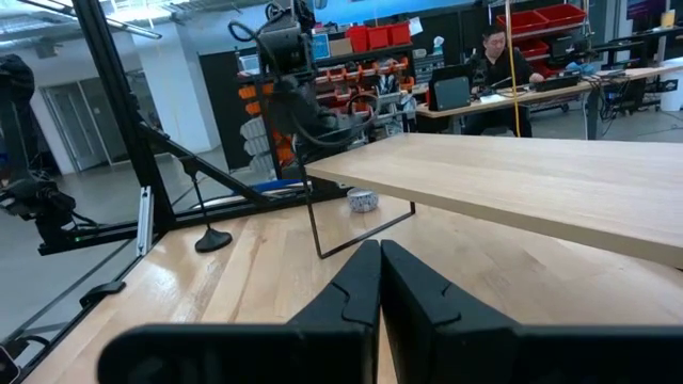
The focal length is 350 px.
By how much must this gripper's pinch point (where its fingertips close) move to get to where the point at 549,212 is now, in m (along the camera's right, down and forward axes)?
(0.121, -0.007, 0.110)

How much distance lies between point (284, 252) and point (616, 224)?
45.8 centimetres

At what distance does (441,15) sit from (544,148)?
4537 millimetres

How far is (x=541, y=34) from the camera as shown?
3607 millimetres

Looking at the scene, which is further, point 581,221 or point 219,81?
point 219,81

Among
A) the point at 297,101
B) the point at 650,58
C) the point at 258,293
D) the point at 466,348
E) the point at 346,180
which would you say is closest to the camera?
the point at 466,348

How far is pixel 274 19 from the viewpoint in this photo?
1.861 ft

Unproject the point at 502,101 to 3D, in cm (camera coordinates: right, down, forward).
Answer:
(103.8, -60.6, 224.1)

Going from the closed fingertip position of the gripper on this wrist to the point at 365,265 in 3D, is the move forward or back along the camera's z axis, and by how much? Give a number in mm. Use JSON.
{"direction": "back", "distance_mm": 24}

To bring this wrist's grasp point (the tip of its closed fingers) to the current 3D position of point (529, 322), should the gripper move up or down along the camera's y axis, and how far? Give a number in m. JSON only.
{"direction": "down", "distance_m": 0.104}

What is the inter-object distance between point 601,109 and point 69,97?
18.104 ft

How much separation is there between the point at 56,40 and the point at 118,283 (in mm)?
4955

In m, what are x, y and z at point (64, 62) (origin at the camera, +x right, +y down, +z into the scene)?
(-3.310, -1.574, 4.057)

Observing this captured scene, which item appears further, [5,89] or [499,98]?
[499,98]

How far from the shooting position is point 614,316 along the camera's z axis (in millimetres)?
316

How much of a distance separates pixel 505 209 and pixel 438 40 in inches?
182.01

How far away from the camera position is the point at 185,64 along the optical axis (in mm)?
4397

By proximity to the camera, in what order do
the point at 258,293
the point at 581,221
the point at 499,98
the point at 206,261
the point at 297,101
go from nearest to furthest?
1. the point at 581,221
2. the point at 258,293
3. the point at 297,101
4. the point at 206,261
5. the point at 499,98

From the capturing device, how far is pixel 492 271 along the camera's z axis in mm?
417

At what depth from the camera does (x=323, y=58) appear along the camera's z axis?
7.023ft

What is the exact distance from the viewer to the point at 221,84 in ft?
12.262

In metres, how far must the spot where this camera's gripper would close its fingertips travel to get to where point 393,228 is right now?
0.478

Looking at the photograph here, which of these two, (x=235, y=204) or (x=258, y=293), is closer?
(x=258, y=293)

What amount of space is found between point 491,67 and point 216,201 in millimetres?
2484

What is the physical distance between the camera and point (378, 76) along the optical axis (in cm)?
223.1

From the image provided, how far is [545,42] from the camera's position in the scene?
3.640m

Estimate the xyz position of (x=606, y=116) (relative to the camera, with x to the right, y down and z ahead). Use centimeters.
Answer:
(202.9, -60.0, 262.9)
